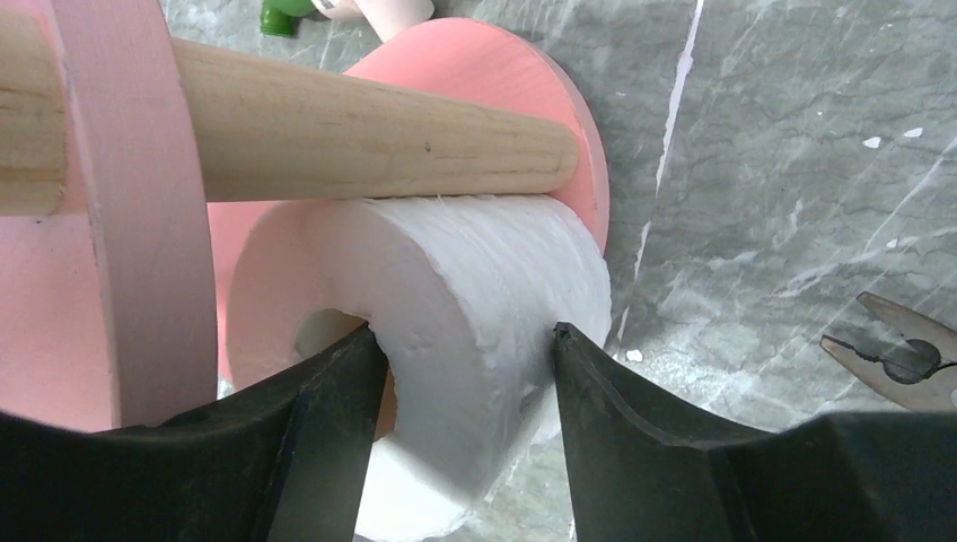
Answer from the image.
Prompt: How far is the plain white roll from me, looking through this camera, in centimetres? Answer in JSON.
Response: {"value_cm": 12.7}

